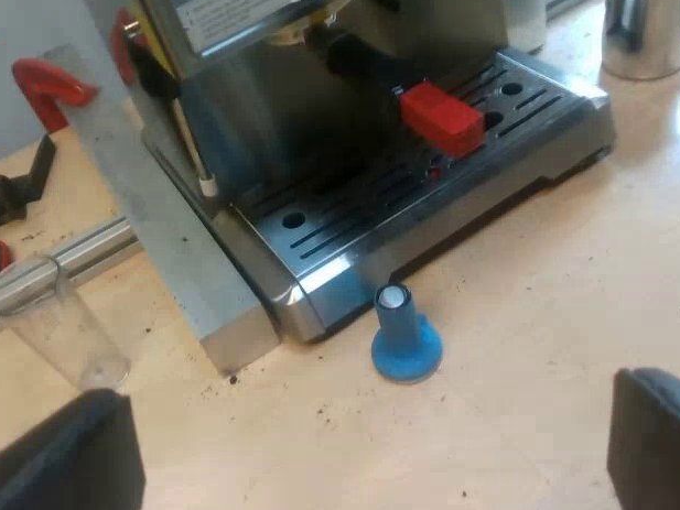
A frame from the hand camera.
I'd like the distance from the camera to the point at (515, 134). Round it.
Around 0.53 meters
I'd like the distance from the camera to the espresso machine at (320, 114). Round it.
Around 0.56 meters
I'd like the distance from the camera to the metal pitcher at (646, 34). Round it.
Around 0.60 meters
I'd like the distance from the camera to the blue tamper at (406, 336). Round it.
Around 0.45 meters
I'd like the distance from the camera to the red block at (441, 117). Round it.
Around 0.34 meters
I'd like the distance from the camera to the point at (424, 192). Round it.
Around 0.51 meters
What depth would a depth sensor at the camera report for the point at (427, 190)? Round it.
Around 0.52 meters
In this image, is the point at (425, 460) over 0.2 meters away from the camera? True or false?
True
